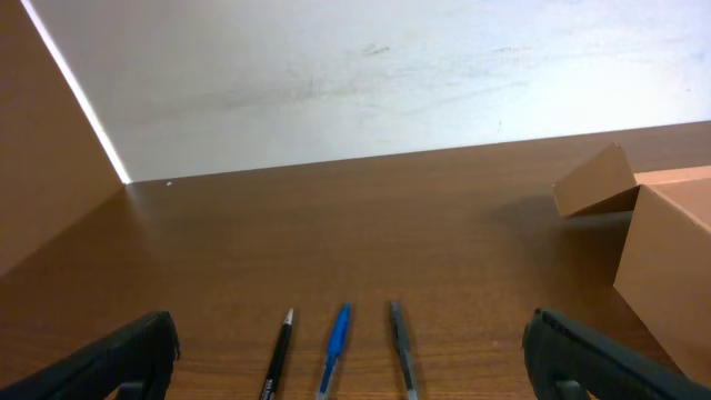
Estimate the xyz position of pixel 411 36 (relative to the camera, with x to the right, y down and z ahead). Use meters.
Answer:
(0.080, -0.241, 0.525)

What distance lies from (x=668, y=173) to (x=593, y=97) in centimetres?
34.5

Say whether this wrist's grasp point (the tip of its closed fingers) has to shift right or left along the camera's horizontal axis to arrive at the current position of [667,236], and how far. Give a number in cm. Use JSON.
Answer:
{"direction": "right", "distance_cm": 20.3}

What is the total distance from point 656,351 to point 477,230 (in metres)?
0.18

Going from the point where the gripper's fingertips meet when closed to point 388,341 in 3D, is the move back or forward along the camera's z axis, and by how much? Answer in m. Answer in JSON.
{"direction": "forward", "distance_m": 0.195}

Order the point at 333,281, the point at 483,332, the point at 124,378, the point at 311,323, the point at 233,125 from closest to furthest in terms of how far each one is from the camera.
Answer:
the point at 124,378, the point at 483,332, the point at 311,323, the point at 333,281, the point at 233,125

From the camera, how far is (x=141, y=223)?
0.55 m

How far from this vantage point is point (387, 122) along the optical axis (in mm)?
597

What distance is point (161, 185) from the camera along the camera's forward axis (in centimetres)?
66.8

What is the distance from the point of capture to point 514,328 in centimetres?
28.3

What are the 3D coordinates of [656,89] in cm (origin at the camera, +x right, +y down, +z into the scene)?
(44.7, -16.7, 53.2)

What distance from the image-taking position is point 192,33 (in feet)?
1.81

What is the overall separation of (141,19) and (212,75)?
12.7 centimetres

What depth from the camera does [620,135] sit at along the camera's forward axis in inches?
21.77

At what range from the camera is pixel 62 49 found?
58.2 centimetres

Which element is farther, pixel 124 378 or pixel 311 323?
pixel 311 323

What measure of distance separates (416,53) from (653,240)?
0.40 meters

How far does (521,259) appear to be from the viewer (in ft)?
1.15

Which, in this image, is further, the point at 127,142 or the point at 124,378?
the point at 127,142

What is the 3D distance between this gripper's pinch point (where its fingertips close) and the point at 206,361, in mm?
261

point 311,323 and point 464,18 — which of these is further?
point 464,18

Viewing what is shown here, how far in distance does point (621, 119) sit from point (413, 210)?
1.259 feet

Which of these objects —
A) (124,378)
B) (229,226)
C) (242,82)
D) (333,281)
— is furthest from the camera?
(242,82)

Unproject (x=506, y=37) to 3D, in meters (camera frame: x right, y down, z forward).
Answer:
(0.214, -0.235, 0.514)

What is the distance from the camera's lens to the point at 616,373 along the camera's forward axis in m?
0.06

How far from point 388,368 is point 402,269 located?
11.2 centimetres

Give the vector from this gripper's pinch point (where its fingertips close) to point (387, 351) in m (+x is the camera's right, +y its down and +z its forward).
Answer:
(0.025, 0.085, 0.187)
